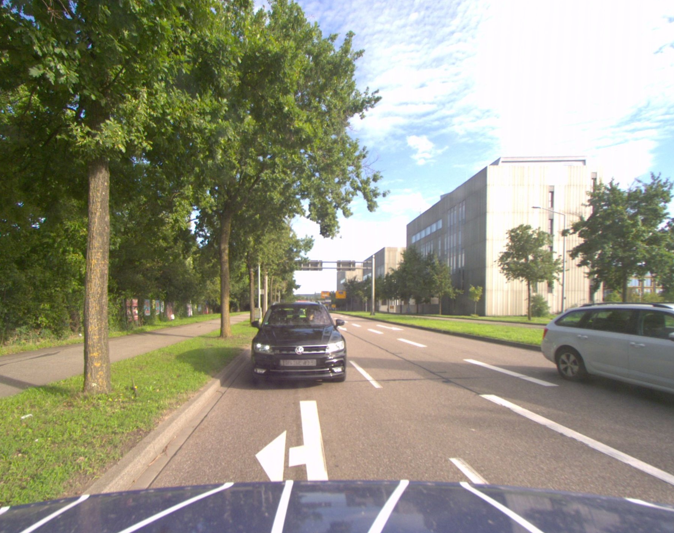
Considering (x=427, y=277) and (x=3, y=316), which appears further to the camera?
(x=427, y=277)

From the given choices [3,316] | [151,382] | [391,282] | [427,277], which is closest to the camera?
[151,382]

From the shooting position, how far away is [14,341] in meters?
8.32

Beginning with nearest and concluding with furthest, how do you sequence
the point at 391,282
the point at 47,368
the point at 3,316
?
1. the point at 47,368
2. the point at 3,316
3. the point at 391,282

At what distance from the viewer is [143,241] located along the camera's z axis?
16.3m

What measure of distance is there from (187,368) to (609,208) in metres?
31.1

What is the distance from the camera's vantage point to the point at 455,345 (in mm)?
13980

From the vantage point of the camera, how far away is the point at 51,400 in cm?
472

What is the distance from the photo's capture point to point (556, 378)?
7144 millimetres

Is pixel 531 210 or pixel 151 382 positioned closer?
pixel 151 382

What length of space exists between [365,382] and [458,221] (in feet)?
214

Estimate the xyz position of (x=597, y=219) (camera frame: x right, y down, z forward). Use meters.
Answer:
(17.95, -3.01, 27.54)

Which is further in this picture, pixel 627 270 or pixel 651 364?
pixel 627 270

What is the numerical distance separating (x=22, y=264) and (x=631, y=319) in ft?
50.1

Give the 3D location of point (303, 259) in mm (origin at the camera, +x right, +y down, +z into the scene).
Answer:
(-3554, -544, 33385)

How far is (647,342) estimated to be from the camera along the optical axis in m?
5.49

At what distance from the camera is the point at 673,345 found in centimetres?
525

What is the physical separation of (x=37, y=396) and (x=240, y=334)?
11.8m

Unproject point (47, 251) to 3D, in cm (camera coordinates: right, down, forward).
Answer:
(-919, -53, 971)

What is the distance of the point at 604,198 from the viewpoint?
27899 millimetres

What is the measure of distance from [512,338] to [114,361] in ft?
46.6

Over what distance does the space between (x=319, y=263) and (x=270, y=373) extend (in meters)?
34.8

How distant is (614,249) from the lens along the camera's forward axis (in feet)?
83.5
